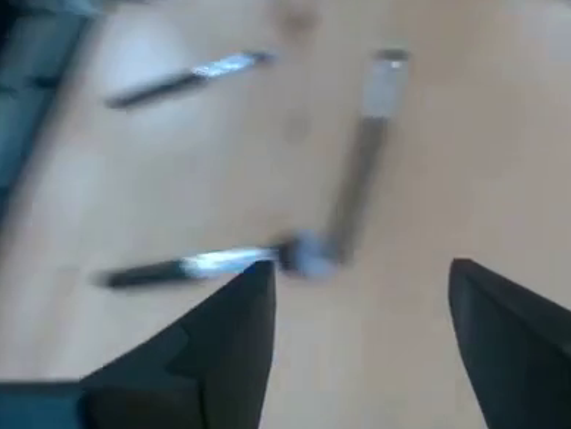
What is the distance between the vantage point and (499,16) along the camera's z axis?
10.03 inches

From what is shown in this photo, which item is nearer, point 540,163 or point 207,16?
point 540,163

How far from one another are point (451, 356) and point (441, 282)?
0.031m

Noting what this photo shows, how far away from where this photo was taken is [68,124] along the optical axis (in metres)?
0.389

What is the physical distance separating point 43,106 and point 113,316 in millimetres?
238

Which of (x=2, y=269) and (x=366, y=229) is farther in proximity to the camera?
(x=2, y=269)

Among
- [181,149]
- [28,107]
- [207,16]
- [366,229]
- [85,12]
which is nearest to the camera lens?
[366,229]

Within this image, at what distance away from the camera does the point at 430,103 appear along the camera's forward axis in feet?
0.815

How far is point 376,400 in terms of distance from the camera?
0.626ft

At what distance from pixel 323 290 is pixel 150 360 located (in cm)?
16.7

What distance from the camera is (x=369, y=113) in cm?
26.3

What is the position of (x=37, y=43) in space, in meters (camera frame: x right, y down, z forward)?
(-0.247, -0.171, 0.480)

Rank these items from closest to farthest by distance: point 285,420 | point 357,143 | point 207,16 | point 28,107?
point 285,420
point 357,143
point 207,16
point 28,107

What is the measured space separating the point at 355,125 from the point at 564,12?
0.124 m

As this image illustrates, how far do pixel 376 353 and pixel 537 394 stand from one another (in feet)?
0.437

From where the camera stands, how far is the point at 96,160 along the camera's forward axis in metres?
0.349

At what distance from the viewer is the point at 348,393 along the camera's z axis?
0.197 m

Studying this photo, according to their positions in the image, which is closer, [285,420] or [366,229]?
[285,420]

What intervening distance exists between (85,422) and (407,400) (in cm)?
17.1

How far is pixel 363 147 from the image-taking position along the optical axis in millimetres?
254

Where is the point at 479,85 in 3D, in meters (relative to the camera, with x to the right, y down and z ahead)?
(0.101, -0.067, 0.240)

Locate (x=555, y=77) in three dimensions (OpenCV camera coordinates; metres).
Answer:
(0.133, -0.068, 0.224)

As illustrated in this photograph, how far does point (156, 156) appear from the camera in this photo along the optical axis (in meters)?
0.323
